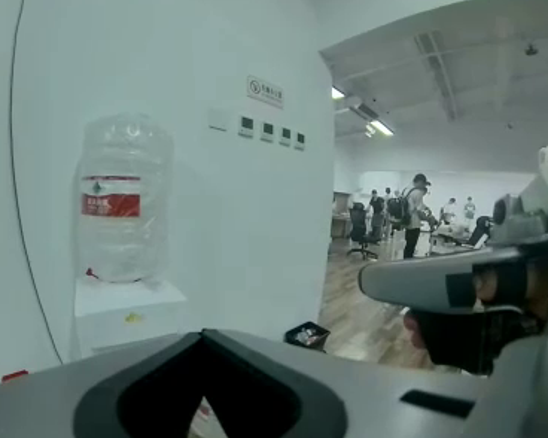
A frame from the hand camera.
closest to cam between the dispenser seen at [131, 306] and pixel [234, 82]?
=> The dispenser seen at [131, 306]
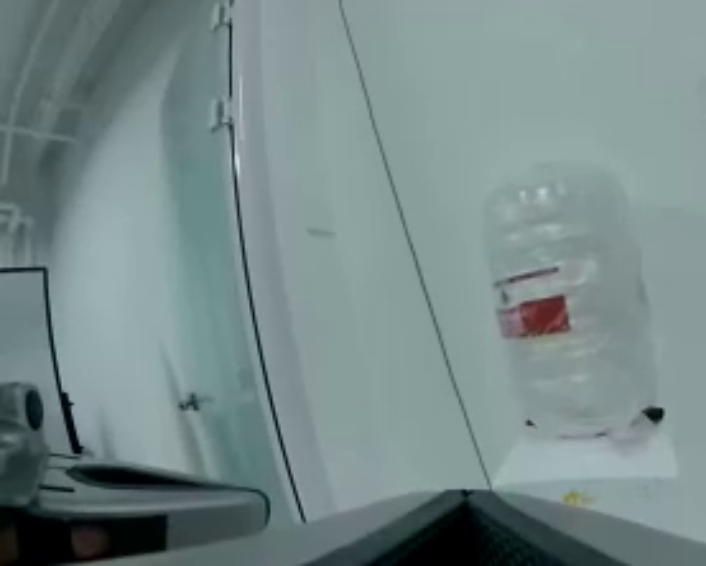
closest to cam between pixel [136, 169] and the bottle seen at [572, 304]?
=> The bottle seen at [572, 304]
